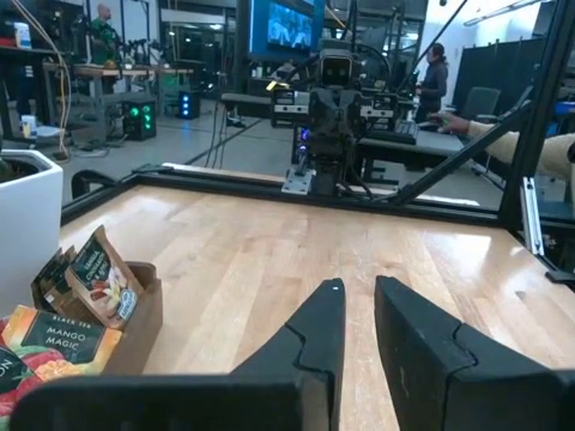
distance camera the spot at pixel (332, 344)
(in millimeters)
Looks like 67 mm.
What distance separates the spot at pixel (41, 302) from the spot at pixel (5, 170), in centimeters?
Estimated: 13.5 cm.
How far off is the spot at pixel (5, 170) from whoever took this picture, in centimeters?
35.1 cm from the camera.
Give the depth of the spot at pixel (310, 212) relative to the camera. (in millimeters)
722 mm from the camera.
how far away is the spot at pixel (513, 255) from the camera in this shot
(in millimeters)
Estimated at 602 mm.
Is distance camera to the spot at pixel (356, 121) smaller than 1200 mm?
yep
